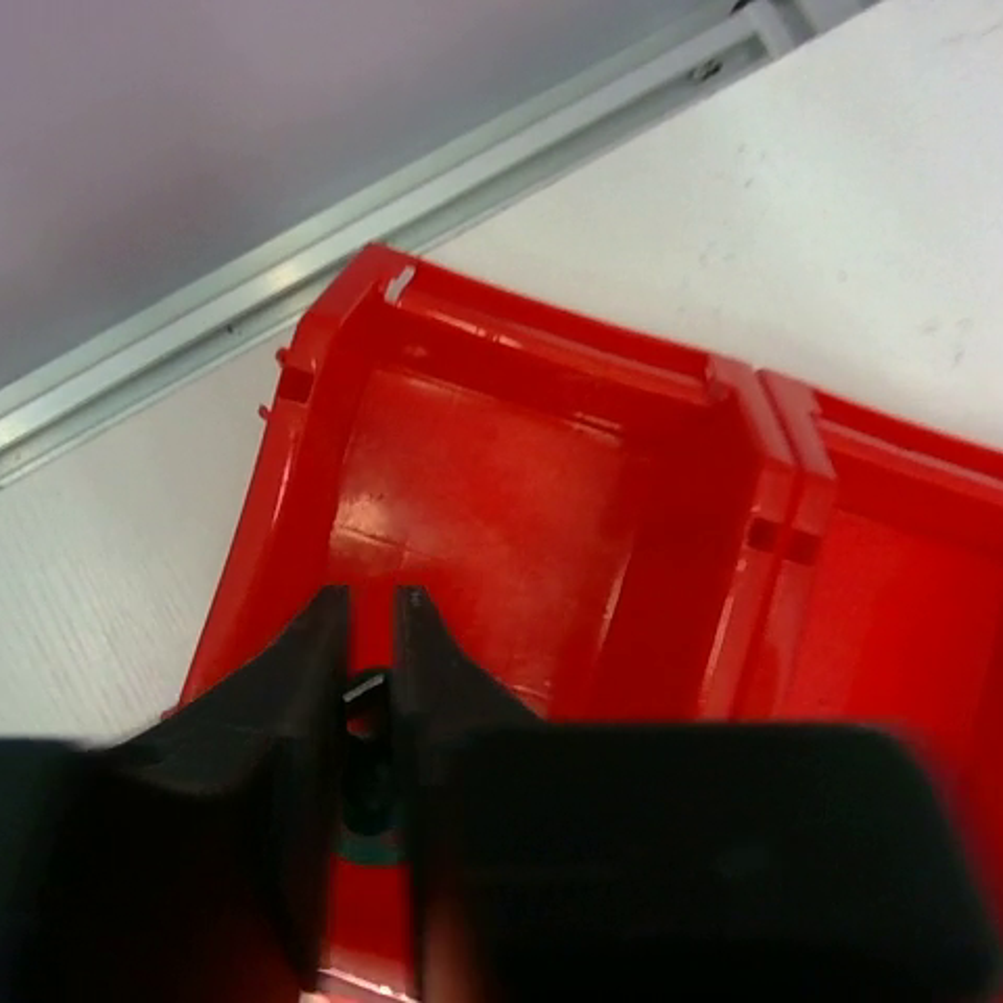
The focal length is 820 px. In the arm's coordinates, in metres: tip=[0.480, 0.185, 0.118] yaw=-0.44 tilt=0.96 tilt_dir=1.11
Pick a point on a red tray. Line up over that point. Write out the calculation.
Red tray: pixel (579, 479)
Going straight down, the gripper lands at: (375, 591)
Error right in the picture ~ 0.063 m
Error up in the picture ~ 0.034 m
Picture right, in the arm's axes = (cos(yaw), sin(yaw)) = (cos(-0.44), sin(-0.44)) = (0.905, -0.426)
Picture up, in the arm's axes = (-sin(yaw), cos(yaw)) = (0.426, 0.905)
Move = error right * picture right + error up * picture up = 0.063 * (0.905, -0.426) + 0.034 * (0.426, 0.905) = (0.071, 0.004) m
New position = tip + move = (0.480, 0.185) + (0.071, 0.004) = (0.551, 0.189) m
Distance to move = sqrt(0.071**2 + 0.004**2) = 0.071 m
Lined up before the move (within 0.02 m)? 0.071 >= 0.02, so no
